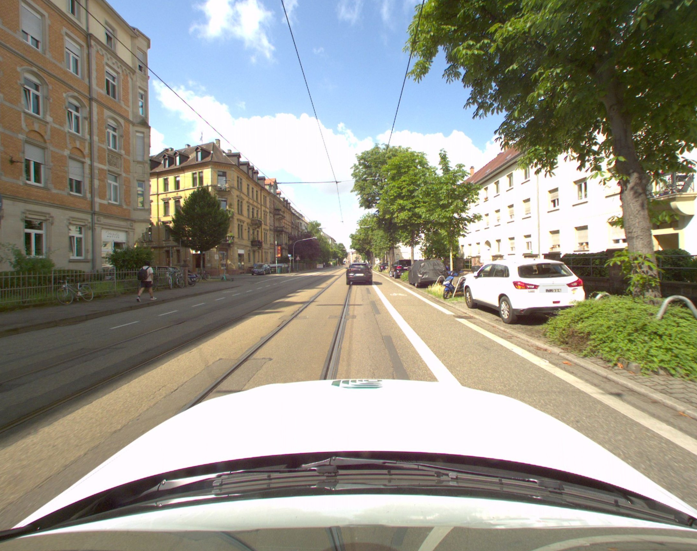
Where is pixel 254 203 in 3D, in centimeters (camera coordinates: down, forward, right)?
(-1239, 5405, -1626)

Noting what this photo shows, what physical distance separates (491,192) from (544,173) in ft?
89.6

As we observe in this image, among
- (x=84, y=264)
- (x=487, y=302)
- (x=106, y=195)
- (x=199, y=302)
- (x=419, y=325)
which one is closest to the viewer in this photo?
(x=419, y=325)

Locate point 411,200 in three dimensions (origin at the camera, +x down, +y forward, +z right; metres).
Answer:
(-5.75, 23.71, 4.88)

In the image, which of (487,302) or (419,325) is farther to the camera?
(487,302)

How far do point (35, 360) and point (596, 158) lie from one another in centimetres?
1017

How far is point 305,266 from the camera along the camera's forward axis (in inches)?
2745

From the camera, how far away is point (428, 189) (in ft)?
48.3

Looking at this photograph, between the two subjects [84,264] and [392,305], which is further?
[84,264]

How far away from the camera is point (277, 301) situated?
12.6 metres

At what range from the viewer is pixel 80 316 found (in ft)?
33.4

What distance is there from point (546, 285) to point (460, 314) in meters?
2.69

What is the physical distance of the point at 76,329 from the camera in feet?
27.3

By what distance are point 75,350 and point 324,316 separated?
5.34 m

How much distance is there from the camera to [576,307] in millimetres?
5785

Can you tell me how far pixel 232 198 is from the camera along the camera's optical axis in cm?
4406

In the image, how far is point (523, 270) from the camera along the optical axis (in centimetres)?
803

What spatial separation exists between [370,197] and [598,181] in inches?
1134

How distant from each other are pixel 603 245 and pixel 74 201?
3220 centimetres

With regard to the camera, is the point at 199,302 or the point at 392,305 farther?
the point at 199,302

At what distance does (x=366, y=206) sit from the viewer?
117 feet

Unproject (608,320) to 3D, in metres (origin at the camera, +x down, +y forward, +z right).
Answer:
(0.70, 4.98, 4.18)

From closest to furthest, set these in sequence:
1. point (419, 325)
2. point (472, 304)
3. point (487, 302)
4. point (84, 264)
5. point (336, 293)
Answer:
1. point (419, 325)
2. point (487, 302)
3. point (472, 304)
4. point (336, 293)
5. point (84, 264)
